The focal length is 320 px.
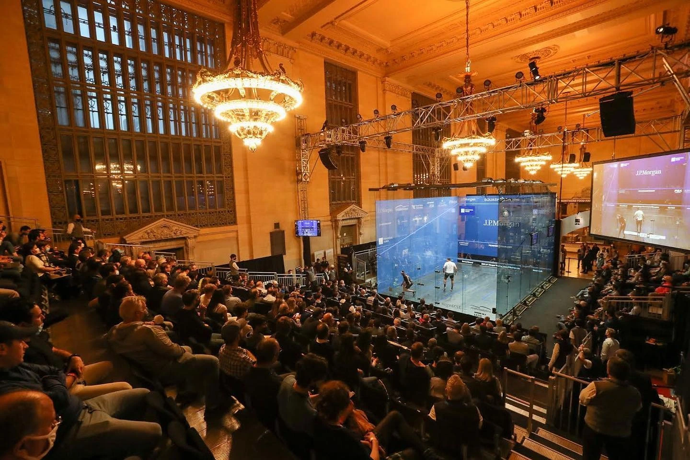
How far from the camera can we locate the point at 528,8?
1141 centimetres

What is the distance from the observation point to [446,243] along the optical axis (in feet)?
39.7

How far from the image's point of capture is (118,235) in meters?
9.13

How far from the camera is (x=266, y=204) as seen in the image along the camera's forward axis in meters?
12.4

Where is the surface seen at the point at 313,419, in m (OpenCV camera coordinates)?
(-0.21, 1.25, 2.12)

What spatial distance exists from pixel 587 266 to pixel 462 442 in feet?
52.9

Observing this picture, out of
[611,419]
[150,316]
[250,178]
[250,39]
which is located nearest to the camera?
[611,419]

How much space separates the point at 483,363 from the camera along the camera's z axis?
10.6ft

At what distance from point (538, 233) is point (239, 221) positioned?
10.9 meters

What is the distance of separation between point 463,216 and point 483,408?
35.4 ft

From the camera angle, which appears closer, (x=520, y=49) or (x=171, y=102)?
(x=171, y=102)

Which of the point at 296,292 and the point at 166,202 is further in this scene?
the point at 166,202

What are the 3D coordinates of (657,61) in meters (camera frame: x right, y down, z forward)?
(13.50, -7.29, 13.94)

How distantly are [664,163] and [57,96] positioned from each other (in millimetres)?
13249

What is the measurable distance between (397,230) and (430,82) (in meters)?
11.7

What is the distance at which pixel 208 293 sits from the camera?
4738 millimetres

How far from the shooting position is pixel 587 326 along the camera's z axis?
680cm

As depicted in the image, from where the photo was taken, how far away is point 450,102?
8.66 meters

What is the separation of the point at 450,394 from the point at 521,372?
380 cm

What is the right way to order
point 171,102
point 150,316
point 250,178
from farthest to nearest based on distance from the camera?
point 250,178, point 171,102, point 150,316

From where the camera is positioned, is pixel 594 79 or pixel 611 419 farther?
pixel 594 79

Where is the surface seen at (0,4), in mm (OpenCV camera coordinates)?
(-7779, -5098, 7285)

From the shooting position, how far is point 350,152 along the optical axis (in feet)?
50.8
